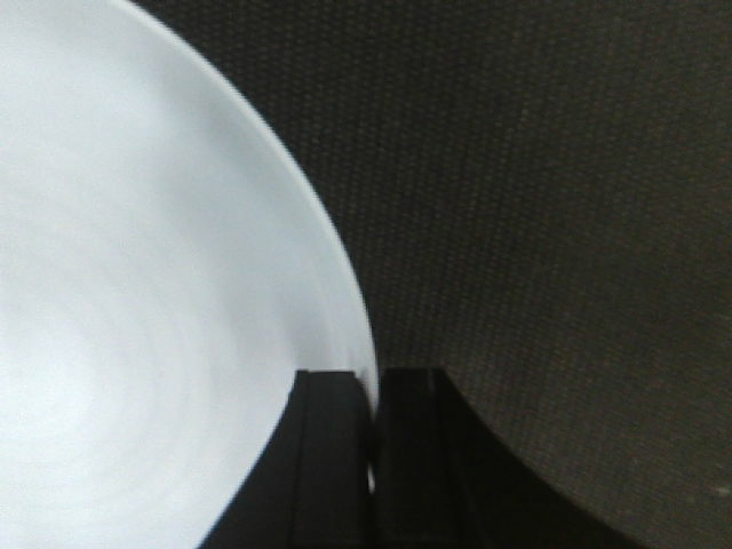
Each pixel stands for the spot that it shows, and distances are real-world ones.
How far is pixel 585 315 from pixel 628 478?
0.049m

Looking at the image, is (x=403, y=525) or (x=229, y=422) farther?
(x=229, y=422)

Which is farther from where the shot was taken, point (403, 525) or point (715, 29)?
point (715, 29)

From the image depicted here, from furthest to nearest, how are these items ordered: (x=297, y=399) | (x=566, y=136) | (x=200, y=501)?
(x=200, y=501)
(x=566, y=136)
(x=297, y=399)

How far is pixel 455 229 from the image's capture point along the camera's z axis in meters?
0.129

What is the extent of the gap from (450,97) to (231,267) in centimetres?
5.9

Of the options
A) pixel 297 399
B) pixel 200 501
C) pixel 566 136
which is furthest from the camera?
pixel 200 501

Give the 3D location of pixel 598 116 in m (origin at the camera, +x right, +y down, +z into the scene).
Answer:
(0.050, -0.030, 0.120)

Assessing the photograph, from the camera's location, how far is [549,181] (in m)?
0.125

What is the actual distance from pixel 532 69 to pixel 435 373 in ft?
0.217

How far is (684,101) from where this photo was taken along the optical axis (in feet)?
0.389

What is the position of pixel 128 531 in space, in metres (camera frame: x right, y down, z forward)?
(-0.063, 0.073, 0.151)

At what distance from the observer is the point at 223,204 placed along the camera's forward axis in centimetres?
11.5

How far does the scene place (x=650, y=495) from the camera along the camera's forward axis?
0.149 metres

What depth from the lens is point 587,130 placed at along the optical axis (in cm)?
12.1

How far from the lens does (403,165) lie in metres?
0.126

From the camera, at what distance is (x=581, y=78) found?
0.118 metres

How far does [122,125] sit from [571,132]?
3.64 inches

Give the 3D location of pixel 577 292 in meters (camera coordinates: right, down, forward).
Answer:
(0.049, 0.008, 0.132)

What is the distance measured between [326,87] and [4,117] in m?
0.065

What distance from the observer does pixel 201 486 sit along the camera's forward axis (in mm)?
145

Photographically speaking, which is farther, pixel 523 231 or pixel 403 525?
pixel 523 231

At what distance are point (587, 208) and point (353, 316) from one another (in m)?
0.057
